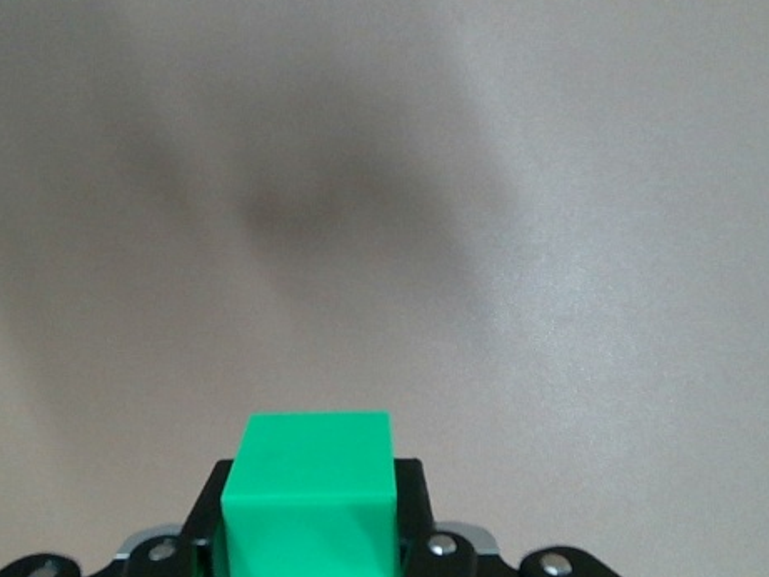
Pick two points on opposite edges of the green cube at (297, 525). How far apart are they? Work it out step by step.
Physical span ≈ 3.3 cm
Edges: (226, 527), (396, 523)
Apparent span = sqrt((396 - 226)^2 + (527 - 523)^2) = 170 px
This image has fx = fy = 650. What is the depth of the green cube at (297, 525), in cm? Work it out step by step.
Distance = focal length * physical span / apparent span = 650 * 3.3 / 170 = 12.6 cm
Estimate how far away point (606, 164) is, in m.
0.293
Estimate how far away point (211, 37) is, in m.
0.316
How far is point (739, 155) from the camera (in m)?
0.283
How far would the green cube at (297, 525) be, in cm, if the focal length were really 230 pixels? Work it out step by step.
Distance = focal length * physical span / apparent span = 230 * 3.3 / 170 = 4.5 cm
